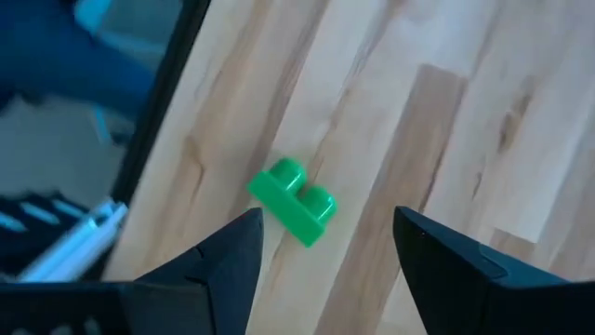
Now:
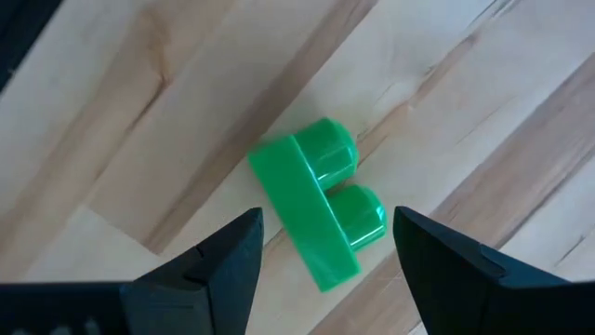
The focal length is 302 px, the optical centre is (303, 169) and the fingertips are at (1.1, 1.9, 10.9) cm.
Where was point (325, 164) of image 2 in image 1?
[287, 178]
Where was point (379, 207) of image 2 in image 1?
[329, 195]
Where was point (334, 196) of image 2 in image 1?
[302, 196]
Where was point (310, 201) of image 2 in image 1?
[285, 199]
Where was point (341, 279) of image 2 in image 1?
[315, 238]
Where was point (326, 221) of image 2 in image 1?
[297, 209]
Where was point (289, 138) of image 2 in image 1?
[264, 171]
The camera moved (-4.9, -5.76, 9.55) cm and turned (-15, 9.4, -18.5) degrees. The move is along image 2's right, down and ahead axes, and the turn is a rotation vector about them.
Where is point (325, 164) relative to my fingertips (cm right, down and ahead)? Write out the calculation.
In image 1: (287, 178)
Lens distortion: small
With the camera's turn undone = (287, 178) rotated by (15, -9.4, 18.5) degrees = (247, 84)
Shift in y = 84 - 164 = -80 px
Pixels from centre = 84 - 169 = -85 px
Depth = (focal length * move down - pixels from centre * move ahead) / shift = (302 * (-5.76) - (-85) * 9.55) / (-80) = (-1739.52 - (-811.75)) / (-80) = -927.77 / (-80) = 11.6 cm
Right of the camera = (x - centre x) * depth / focal length = (325 - 303) * 11.6 / 302 = 0.8 cm
Down from the camera = (y - centre y) * depth / focal length = (164 - 169) * 11.6 / 302 = -0.2 cm
From the fingertips = (right, down, depth) - fingertips = (0.8, -0.2, 11.6) - (1.1, 1.9, 10.9) = (-0.3, -2.1, 0.7) cm
Between the fingers? maybe
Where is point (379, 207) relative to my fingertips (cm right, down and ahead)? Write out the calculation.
In image 1: (329, 195)
Lens distortion: small
With the camera's turn undone = (329, 195) rotated by (15, -9.4, 18.5) degrees = (283, 115)
Shift in x = 283 - 379 = -96 px
Pixels from centre = 283 - 303 = -20 px
Depth = (focal length * move right - pixels from centre * move ahead) / shift = (302 * (-4.9) - (-20) * 9.55) / (-96) = (-1479.8 - (-191)) / (-96) = -1288.8 / (-96) = 13.4 cm
Right of the camera = (x - centre x) * depth / focal length = (379 - 303) * 13.4 / 302 = 3.4 cm
Down from the camera = (y - centre y) * depth / focal length = (207 - 169) * 13.4 / 302 = 1.7 cm
From the fingertips = (right, down, depth) - fingertips = (3.4, 1.7, 13.4) - (1.1, 1.9, 10.9) = (2.3, -0.2, 2.5) cm
Between the fingers? no
